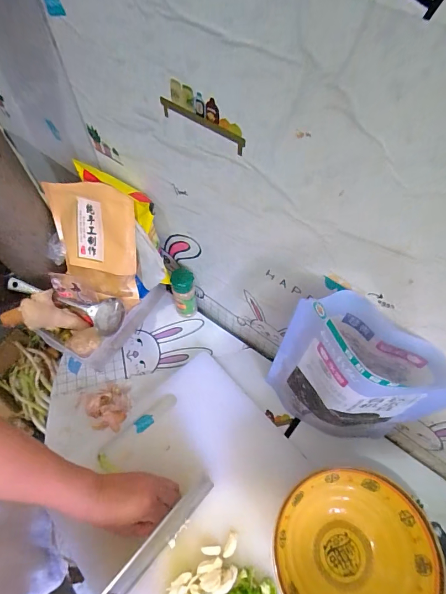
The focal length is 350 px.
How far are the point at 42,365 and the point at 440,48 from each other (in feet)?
4.146

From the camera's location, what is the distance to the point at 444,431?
42.5 cm

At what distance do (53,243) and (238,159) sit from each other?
34.3 centimetres

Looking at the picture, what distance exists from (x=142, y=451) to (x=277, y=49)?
19.97 inches

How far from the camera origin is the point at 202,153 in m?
0.359

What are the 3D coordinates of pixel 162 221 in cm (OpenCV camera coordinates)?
(-9.1, -11.0, 52.5)

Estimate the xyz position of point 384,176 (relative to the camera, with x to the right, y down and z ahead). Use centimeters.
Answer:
(11.3, -8.3, 25.0)

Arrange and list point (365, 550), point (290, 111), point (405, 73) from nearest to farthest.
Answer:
1. point (405, 73)
2. point (290, 111)
3. point (365, 550)

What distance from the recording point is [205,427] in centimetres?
53.0

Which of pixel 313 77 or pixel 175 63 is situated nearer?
pixel 313 77

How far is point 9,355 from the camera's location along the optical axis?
44.66 inches

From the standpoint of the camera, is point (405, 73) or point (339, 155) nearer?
point (405, 73)

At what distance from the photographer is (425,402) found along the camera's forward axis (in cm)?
35.9

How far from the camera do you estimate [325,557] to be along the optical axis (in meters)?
0.427

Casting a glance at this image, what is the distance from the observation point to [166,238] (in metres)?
0.564

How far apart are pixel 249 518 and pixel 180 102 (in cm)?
50.4

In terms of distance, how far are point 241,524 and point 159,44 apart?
550 mm

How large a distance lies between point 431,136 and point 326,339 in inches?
7.62

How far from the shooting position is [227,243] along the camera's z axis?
447 millimetres

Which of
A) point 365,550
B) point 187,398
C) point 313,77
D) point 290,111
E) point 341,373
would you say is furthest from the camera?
point 187,398

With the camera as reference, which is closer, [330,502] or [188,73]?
[188,73]

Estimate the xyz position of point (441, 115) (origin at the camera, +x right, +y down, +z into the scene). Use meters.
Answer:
(0.123, -0.101, 0.204)

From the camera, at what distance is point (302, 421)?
543mm
